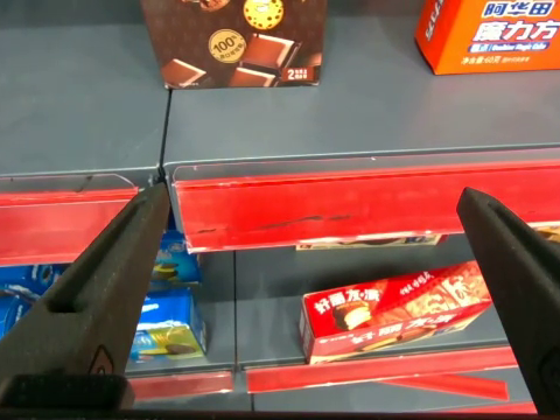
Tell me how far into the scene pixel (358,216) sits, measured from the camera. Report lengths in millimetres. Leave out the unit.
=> 201
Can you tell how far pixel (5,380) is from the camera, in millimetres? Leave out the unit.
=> 62
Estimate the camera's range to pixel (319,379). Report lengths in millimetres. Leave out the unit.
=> 528
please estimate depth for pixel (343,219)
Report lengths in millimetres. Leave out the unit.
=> 201
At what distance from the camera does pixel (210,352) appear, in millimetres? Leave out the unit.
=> 529
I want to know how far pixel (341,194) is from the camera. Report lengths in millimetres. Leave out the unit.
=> 193
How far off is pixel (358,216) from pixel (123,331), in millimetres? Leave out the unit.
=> 139
